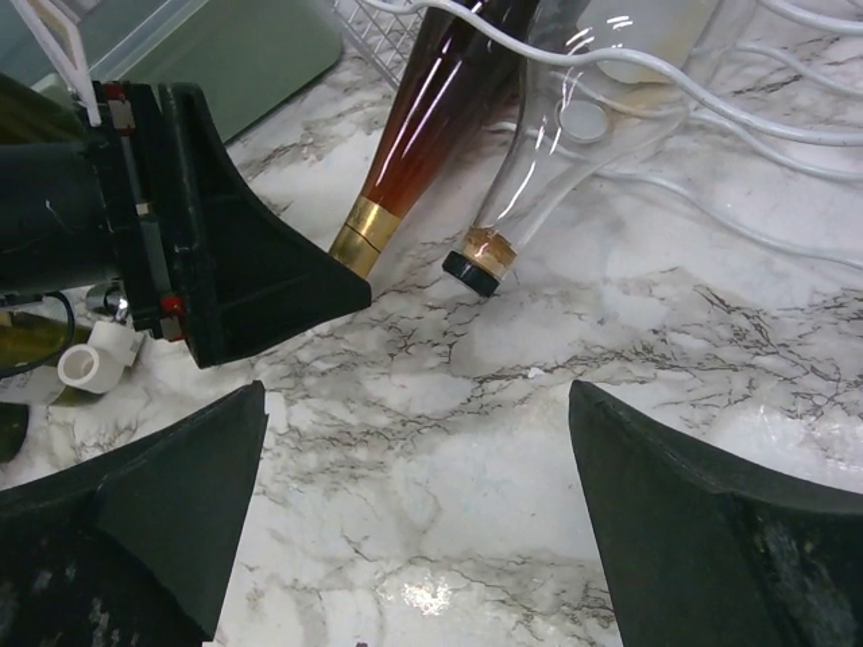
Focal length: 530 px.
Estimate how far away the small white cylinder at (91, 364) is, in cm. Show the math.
Real span ≈ 3.2 cm
Opposite edges: (83, 388), (97, 349)
Apparent span = √((97 - 83)² + (388 - 349)²) = 41 px
Depth = focal length · real span / apparent span = 530 · 3.2 / 41 = 41.4 cm
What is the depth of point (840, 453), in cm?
22.0
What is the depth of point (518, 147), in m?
0.254
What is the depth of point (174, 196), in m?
0.175
